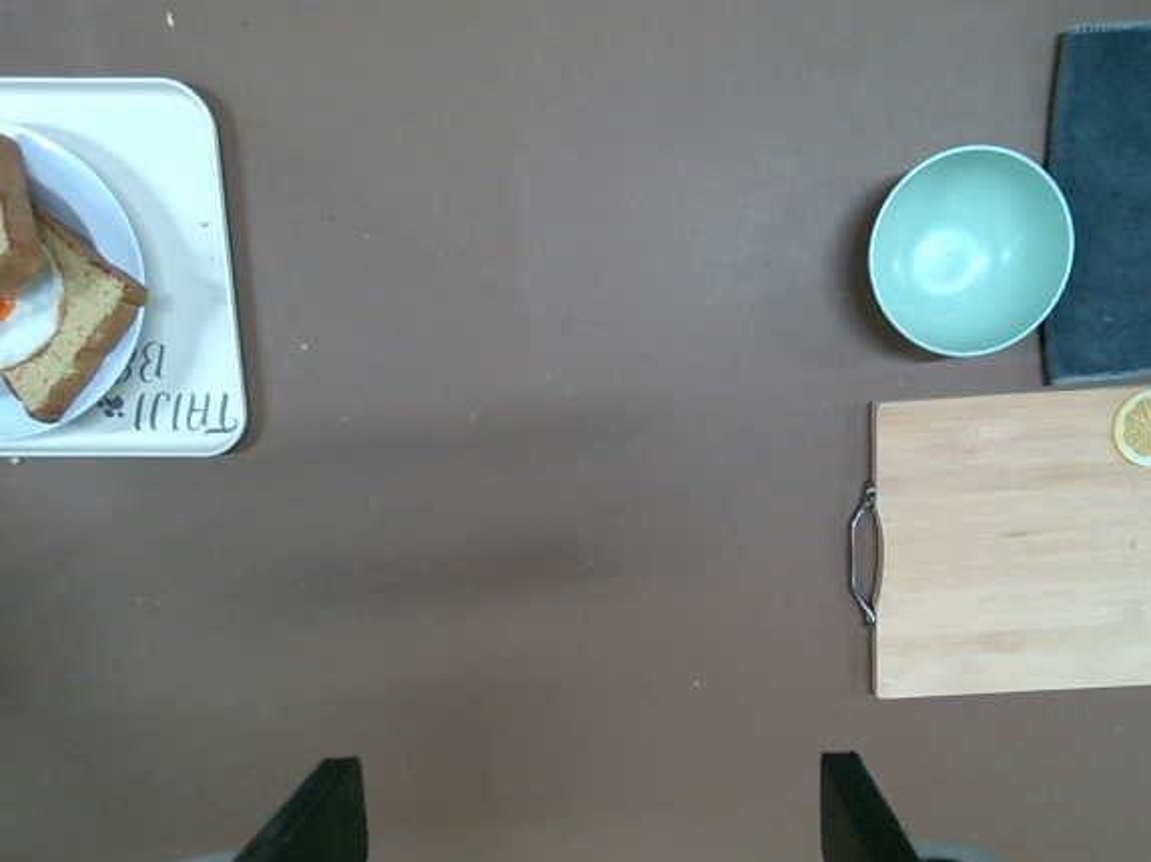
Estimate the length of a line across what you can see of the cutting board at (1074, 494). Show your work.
Real size: about 23.5 cm
Endpoints: (1070, 390), (1083, 686)
Size in the image = sqrt((1083 - 1070)^2 + (686 - 390)^2) = 296 px
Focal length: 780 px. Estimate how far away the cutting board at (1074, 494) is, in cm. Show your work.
Depth = focal length * real size / size in the image = 780 * 23.5 / 296 = 61.9 cm
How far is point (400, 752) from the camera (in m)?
0.644
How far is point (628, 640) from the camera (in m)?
0.619
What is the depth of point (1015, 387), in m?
0.571
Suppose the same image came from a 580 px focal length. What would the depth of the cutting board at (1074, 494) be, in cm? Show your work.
Depth = focal length * real size / size in the image = 580 * 23.5 / 296 = 46.0 cm
